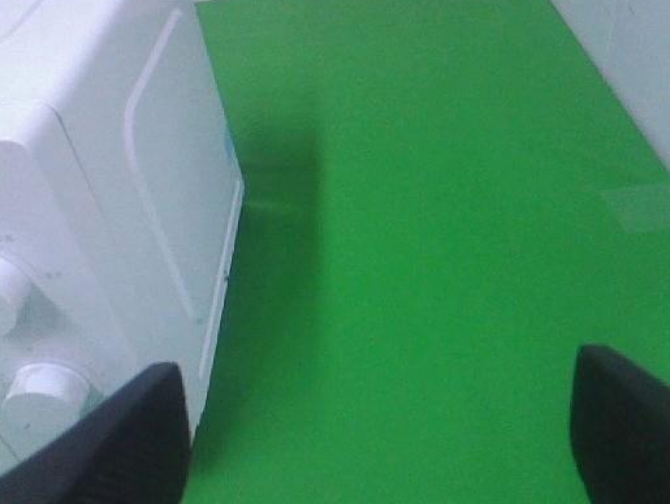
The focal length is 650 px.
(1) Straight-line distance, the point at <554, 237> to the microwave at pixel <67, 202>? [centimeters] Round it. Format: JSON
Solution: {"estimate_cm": 38}
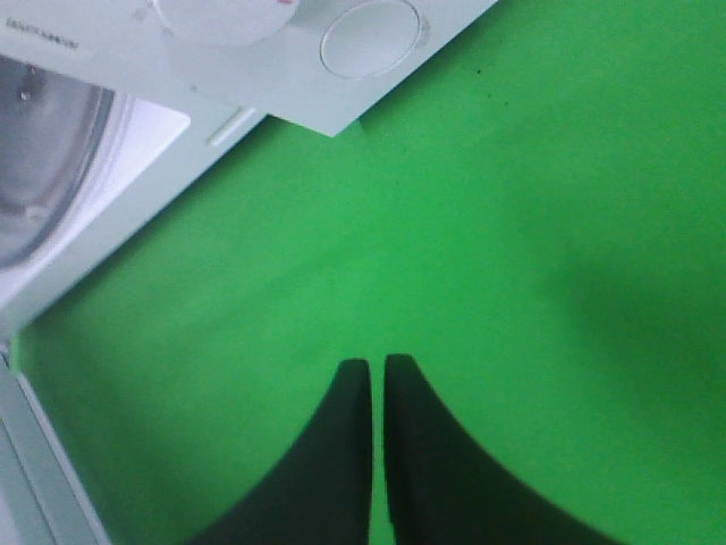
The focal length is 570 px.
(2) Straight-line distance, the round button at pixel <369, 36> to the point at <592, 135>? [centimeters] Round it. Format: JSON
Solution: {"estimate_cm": 8}
